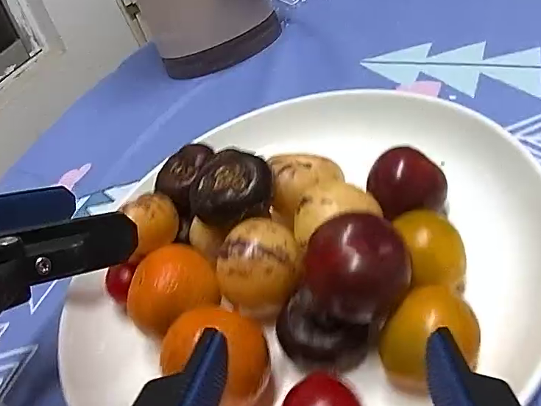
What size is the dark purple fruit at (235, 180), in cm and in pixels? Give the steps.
Actual size ≈ 3.9 cm
Edge pixels: (220, 228), (245, 151)
Apparent size = √((245 - 220)² + (228 - 151)²) = 81 px
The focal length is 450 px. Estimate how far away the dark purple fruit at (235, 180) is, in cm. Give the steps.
Depth = focal length × actual size / apparent size = 450 × 3.9 / 81 = 21.7 cm
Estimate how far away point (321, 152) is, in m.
0.29
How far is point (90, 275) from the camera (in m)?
0.24
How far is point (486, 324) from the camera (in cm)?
18.1
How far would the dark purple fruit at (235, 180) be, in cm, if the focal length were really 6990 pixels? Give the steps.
Depth = focal length × actual size / apparent size = 6990 × 3.9 / 81 = 336.6 cm
